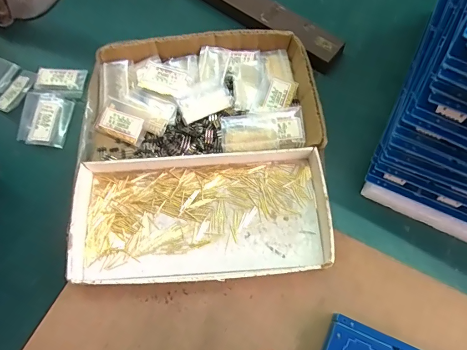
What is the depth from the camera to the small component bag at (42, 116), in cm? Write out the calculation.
Opposite edges: (52, 93), (38, 145)
True size across the view ≈ 4.8 cm
Size in pixels = √((52 - 38)² + (145 - 93)²) = 54 px
Focal length ≈ 360 px
Depth = focal length · true size / size in pixels = 360 · 4.8 / 54 = 32.0 cm
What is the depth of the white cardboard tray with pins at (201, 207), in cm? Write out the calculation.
Opposite edges: (68, 229), (331, 212)
True size across the view ≈ 20.2 cm
Size in pixels = √((331 - 68)² + (229 - 212)²) = 264 px
Depth = focal length · true size / size in pixels = 360 · 20.2 / 264 = 27.5 cm
